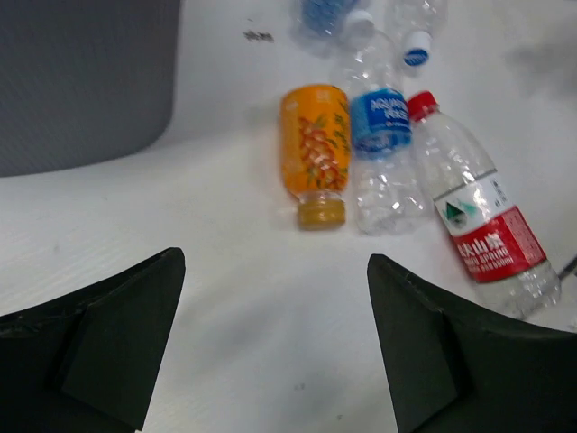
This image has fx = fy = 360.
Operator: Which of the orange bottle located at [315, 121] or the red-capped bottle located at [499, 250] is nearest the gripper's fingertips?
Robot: The orange bottle
